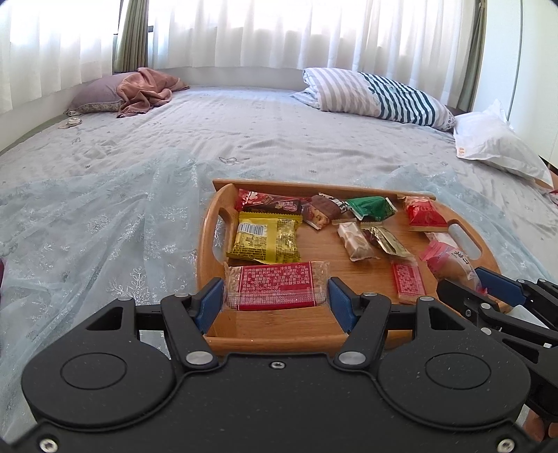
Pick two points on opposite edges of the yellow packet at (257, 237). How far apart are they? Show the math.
Real size ≈ 6.2 cm
Opposite edges: (236, 236), (295, 240)
Size in the image = √((295 − 236)² + (240 − 236)²) = 59 px
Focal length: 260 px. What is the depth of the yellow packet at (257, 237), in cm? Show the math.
Depth = focal length × real size / size in the image = 260 × 6.2 / 59 = 27.3 cm
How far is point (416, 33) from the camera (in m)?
1.237
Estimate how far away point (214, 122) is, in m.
0.737
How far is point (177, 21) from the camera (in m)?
1.184
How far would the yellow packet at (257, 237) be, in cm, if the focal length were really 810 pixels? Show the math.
Depth = focal length × real size / size in the image = 810 × 6.2 / 59 = 85.1 cm
